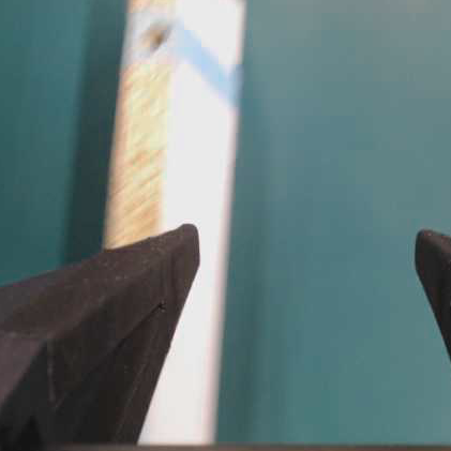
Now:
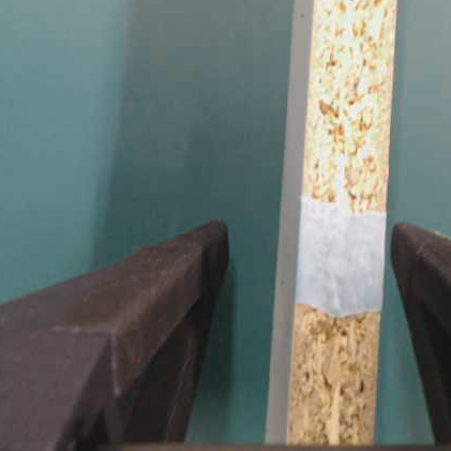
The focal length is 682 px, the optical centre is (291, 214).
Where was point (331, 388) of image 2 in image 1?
out of view
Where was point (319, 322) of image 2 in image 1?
out of view
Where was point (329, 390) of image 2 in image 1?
out of view
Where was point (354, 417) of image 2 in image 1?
out of view
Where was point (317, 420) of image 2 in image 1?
out of view
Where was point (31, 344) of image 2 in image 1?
on the gripper
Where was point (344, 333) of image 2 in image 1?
out of view
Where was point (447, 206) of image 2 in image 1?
out of view
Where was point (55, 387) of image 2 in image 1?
on the gripper
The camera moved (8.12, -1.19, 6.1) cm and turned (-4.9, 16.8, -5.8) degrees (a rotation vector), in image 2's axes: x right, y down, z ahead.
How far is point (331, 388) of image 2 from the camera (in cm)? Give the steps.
In image 1: out of view, so can't triangulate
Estimated depth ≈ 8.1 cm
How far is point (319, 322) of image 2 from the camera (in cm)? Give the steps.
In image 1: out of view, so can't triangulate
Estimated depth ≈ 8.2 cm
